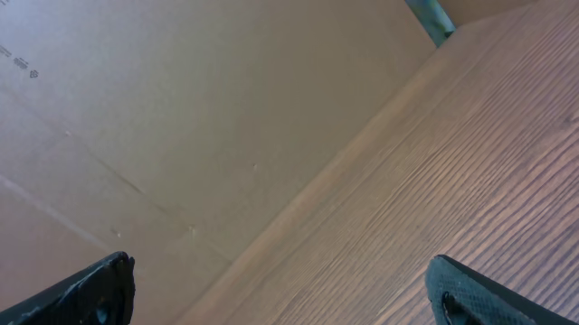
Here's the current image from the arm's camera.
### Based on this photo, what's the distance between the point at (252, 228) and the point at (201, 166), in meters? Roughly is fine. Answer in JSON.
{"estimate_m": 0.18}

### Can you tell how far the point at (252, 228) is from the camera, in meters? Roughly is fine. Answer in JSON.
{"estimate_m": 0.64}

### Who's closer to the camera, the point at (152, 301) or the point at (458, 294)? Answer in JSON.
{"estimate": "point at (458, 294)"}

### Looking at this photo, what's the depth of the point at (201, 166), in meters? Roughly is fine. Answer in JSON.
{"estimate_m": 0.60}

